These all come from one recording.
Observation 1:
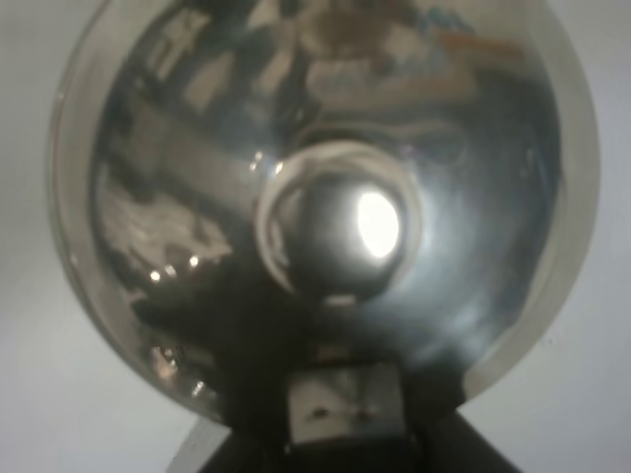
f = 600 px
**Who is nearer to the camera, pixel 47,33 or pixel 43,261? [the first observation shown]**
pixel 47,33

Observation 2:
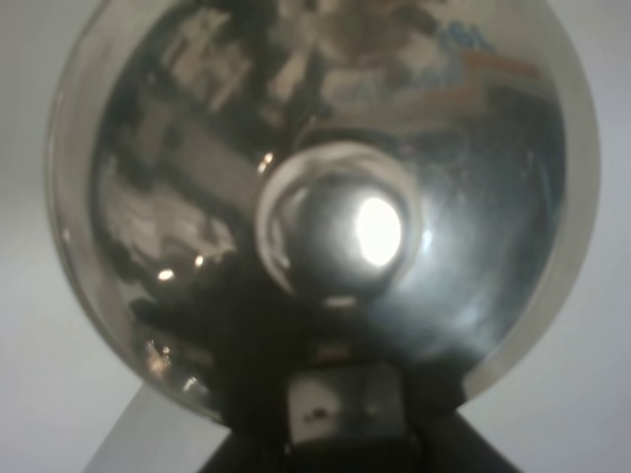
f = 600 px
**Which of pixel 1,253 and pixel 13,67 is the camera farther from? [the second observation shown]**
pixel 1,253

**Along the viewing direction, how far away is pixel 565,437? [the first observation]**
31.8 cm

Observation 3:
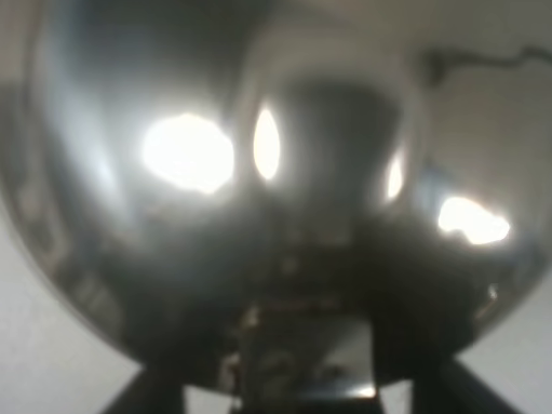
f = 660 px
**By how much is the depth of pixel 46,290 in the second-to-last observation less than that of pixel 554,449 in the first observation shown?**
5.9 cm

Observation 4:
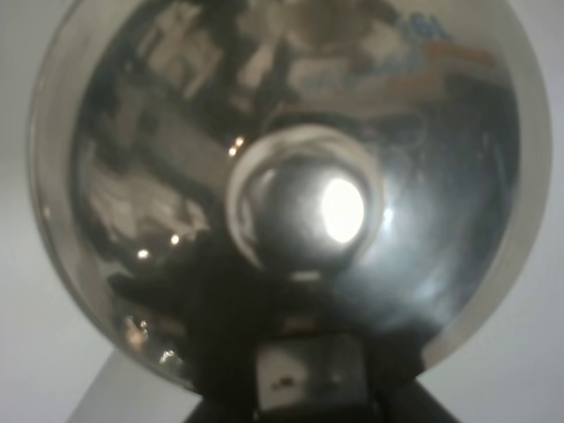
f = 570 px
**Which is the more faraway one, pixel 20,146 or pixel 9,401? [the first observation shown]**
pixel 9,401

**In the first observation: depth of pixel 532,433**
32.2 cm

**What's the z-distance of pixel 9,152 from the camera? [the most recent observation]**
20.6 cm

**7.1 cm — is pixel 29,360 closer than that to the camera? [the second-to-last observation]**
no

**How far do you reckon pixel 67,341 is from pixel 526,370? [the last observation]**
27.4 cm

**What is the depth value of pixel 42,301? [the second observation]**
26.4 cm

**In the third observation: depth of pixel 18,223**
16.5 cm

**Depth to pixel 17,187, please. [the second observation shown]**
20.9 cm

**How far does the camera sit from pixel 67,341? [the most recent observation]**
33.1 cm

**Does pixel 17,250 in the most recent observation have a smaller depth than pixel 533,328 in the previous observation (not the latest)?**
no

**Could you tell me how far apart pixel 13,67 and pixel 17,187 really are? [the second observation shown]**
4.8 cm

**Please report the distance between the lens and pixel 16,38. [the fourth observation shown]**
17.7 cm

